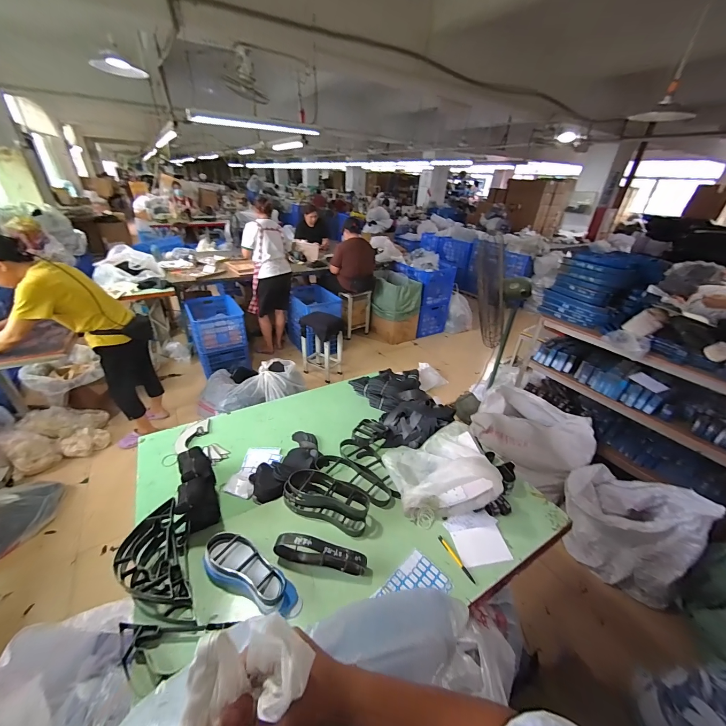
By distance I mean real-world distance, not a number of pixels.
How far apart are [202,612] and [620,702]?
4.573 feet

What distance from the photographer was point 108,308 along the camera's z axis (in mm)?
1644

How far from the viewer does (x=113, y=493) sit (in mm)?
1693

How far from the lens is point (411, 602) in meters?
0.515

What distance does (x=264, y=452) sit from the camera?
115.7 centimetres

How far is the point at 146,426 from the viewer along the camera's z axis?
7.018 ft

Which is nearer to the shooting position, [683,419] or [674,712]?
[674,712]

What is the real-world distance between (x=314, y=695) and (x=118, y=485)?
1.990 metres

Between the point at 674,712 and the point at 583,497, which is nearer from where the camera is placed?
the point at 674,712

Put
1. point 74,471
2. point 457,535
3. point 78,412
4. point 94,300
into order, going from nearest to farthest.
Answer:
point 457,535 < point 94,300 < point 74,471 < point 78,412

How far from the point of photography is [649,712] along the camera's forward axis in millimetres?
998

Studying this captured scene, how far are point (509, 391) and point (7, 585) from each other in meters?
2.617

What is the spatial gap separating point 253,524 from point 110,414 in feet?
6.390

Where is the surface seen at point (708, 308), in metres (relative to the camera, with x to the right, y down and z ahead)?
(1.873, -0.297, 1.678)

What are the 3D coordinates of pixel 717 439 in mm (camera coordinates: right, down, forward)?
(1468, 318, 1280)

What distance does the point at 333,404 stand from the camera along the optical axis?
144.8 centimetres

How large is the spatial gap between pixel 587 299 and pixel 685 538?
3.565 ft

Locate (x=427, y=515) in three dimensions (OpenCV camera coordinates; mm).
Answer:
(203, 475, 965)

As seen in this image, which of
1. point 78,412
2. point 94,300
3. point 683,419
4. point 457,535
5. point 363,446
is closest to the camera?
point 457,535

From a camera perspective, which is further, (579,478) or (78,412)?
(78,412)

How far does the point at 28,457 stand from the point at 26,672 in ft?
4.926

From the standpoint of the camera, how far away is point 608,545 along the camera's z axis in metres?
1.467

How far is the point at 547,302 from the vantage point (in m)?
1.797
